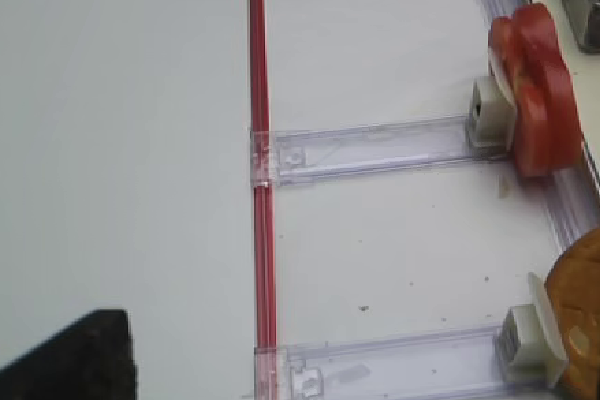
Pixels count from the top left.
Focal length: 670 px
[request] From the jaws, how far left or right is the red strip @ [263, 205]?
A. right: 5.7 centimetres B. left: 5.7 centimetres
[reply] B.
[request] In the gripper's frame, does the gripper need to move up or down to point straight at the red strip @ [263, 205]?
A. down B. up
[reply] A.
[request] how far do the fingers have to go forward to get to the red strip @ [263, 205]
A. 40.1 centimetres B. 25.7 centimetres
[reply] B.
